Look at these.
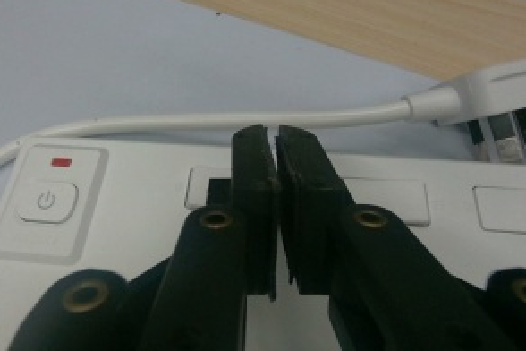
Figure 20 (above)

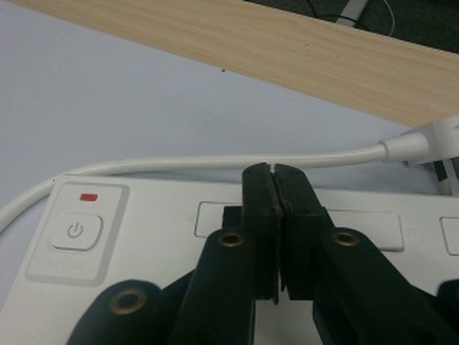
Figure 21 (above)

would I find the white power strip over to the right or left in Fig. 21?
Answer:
left
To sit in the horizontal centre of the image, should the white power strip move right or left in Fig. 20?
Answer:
right
